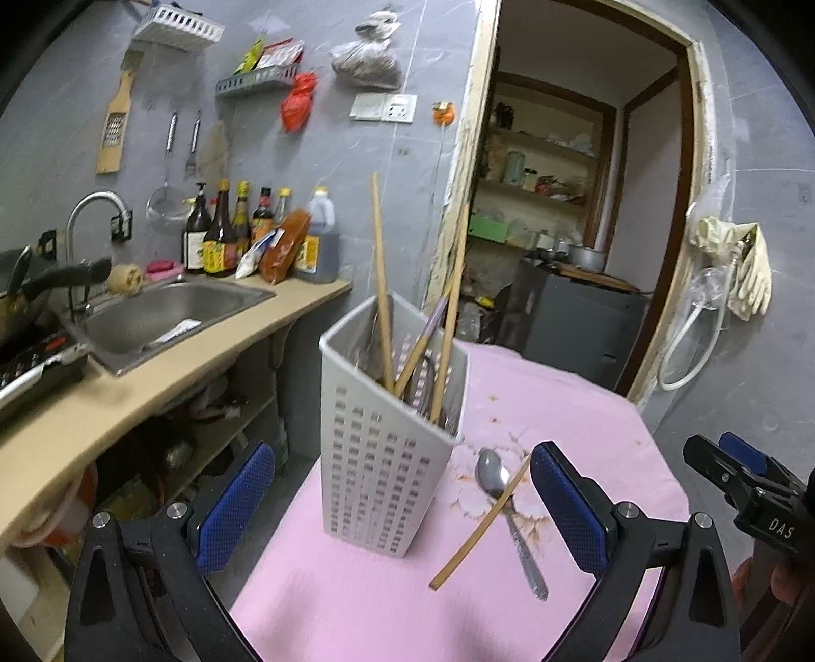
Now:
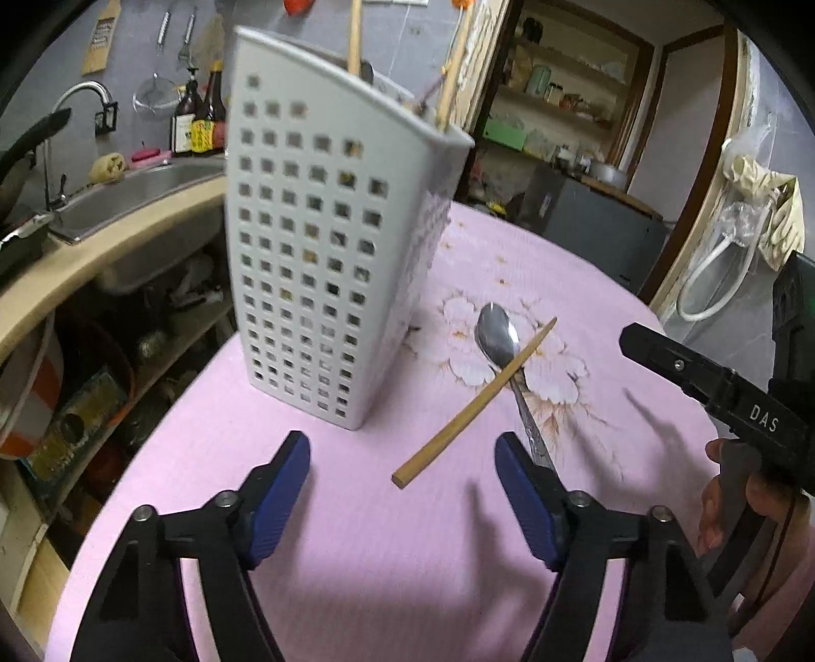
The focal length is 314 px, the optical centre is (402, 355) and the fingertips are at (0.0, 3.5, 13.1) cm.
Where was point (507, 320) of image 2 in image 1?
[499, 463]
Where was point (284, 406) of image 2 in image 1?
[353, 546]
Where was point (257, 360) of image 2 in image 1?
[335, 523]
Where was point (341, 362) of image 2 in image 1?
[397, 528]
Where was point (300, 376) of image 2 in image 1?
[366, 533]
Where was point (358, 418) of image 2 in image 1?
[404, 551]
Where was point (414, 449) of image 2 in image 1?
[441, 566]
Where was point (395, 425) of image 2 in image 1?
[426, 551]
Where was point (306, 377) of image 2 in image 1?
[371, 533]
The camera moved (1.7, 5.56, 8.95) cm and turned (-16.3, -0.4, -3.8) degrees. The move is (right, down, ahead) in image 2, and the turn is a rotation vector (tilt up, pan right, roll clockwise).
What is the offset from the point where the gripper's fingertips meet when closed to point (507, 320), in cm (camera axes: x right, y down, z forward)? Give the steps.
Match in image 1: (499, 463)
Lens distortion: too large to triangulate
Estimated depth ≈ 23.0 cm
Right of the camera ≈ 8.0 cm
Down from the camera ≈ -2.7 cm
From the fingertips = (right, down, depth) − fingertips = (8.0, -2.7, 23.0) − (0.0, 3.5, 13.1) = (8.0, -6.2, 9.9) cm
Between the fingers? no
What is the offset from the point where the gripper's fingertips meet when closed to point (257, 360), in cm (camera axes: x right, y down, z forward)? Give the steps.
Match in image 1: (335, 523)
Lens distortion: noticeable, but triangulation still works here
Without the rotation = (335, 523) rotated by (16.3, 0.4, 3.8) degrees = (337, 417)
Shift in x = 337 − 257 = 80 px
Pixels from centre = 337 − 402 = -65 px
Depth = (focal length × move right − pixels from centre × move ahead) / shift = (314 × 1.7 − (-65) × 8.95) / 80 = (533.8 − (-581.75)) / 80 = 1115.55 / 80 = 13.9 cm
Right of the camera ≈ -7.0 cm
Down from the camera ≈ 0.3 cm
From the fingertips = (right, down, depth) − fingertips = (-7.0, 0.3, 13.9) − (0.0, 3.5, 13.1) = (-7.0, -3.2, 0.8) cm
Between the fingers? no
